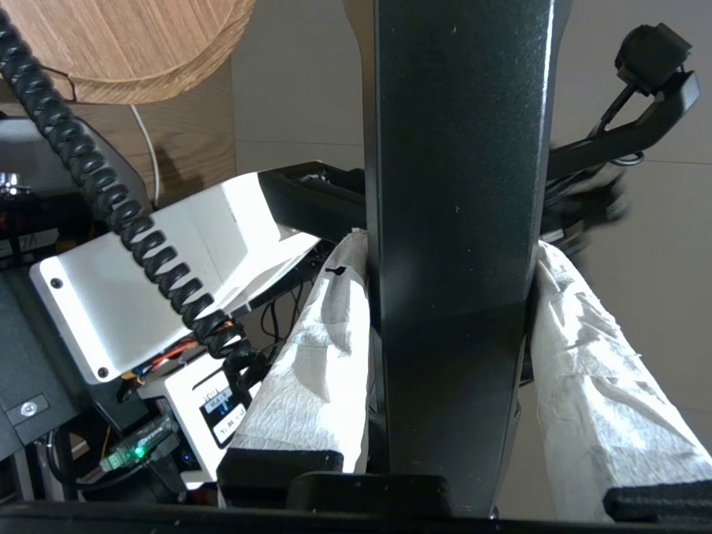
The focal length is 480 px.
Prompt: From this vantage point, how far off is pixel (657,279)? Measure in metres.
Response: 0.910

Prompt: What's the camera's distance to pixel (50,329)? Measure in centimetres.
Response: 46.9

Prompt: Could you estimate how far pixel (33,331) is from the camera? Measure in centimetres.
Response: 45.7

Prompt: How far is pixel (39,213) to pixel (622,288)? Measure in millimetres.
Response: 1009

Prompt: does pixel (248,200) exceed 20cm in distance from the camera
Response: Yes

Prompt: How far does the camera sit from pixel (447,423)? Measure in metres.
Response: 0.142

